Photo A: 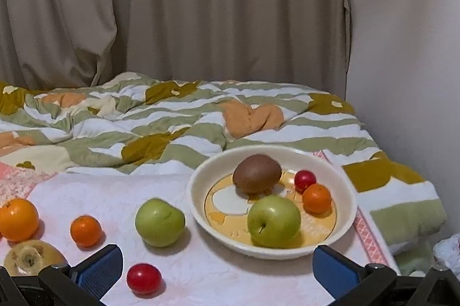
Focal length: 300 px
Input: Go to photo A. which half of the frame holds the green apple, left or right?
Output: left
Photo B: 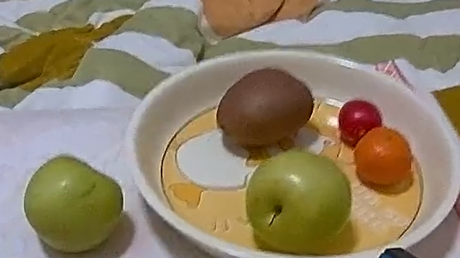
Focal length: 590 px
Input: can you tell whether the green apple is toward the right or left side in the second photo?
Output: left
